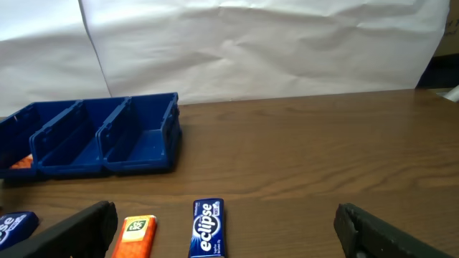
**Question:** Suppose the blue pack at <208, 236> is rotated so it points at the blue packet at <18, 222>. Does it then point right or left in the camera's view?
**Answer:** left

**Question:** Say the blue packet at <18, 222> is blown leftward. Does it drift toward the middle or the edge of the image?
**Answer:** the edge

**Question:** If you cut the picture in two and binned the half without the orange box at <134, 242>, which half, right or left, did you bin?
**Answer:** right

